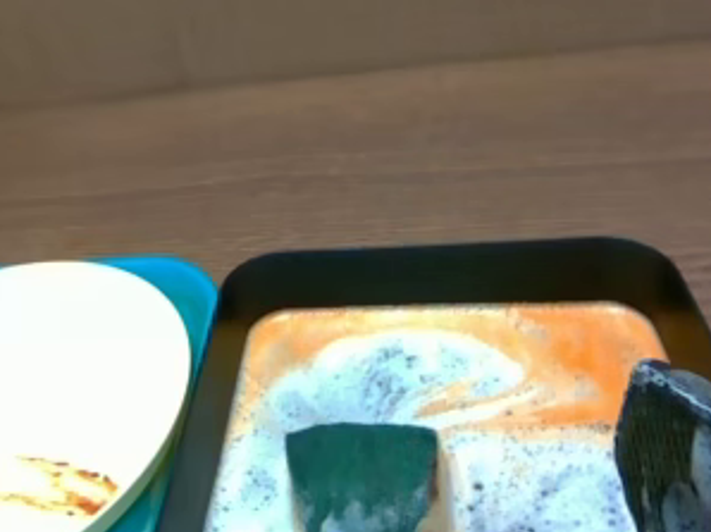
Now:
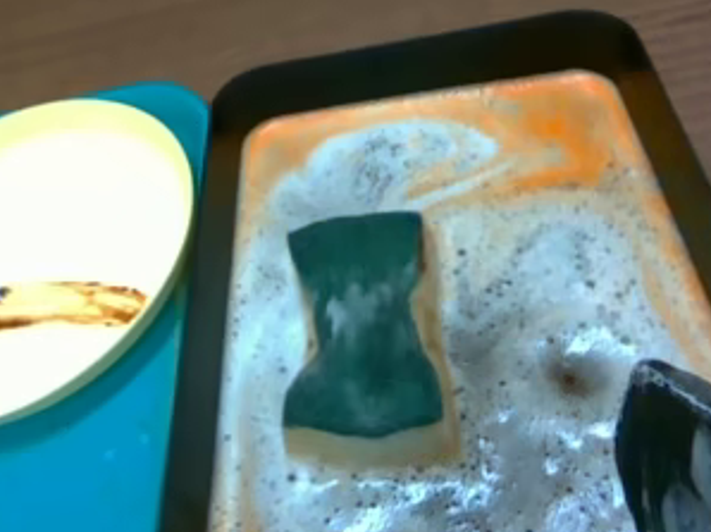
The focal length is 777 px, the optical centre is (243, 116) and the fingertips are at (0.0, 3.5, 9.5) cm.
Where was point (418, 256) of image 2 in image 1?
[431, 481]
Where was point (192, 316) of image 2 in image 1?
[166, 517]
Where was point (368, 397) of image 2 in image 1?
out of view
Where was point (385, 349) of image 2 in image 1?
out of view
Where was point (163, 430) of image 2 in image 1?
out of view
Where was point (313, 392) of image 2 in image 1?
out of view
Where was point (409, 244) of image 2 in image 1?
[421, 465]
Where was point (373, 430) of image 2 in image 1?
out of view
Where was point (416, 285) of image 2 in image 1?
[425, 514]
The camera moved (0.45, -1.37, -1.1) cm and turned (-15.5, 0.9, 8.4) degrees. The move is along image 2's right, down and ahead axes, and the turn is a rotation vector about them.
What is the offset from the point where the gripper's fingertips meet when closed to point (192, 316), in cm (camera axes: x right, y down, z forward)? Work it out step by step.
In image 1: (166, 517)
Lens distortion: small, but the point shifts too little to triangulate reliably
Estimated depth ≈ 30.2 cm
Right of the camera = (x − centre x) × depth / focal length = (192 − 243) × 30.2 / 777 = -2.0 cm
Down from the camera = (y − centre y) × depth / focal length = (316 − 116) × 30.2 / 777 = 7.8 cm
From the fingertips = (right, down, depth) − fingertips = (-2.0, 7.8, 30.2) − (0.0, 3.5, 9.5) = (-2.0, 4.3, 20.7) cm
Is that point where the fingertips would close? no
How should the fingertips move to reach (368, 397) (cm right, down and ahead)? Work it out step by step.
In image 1: out of view, so can't triangulate
Estimated depth ≈ 25.1 cm
Right of the camera = (x − centre x) × depth / focal length = (368 − 243) × 25.1 / 777 = 4.0 cm
Down from the camera = (y − centre y) × depth / focal length = (397 − 116) × 25.1 / 777 = 9.1 cm
From the fingertips = (right, down, depth) − fingertips = (4.0, 9.1, 25.1) − (0.0, 3.5, 9.5) = (4.0, 5.6, 15.6) cm
Is that point where the fingertips would close? no
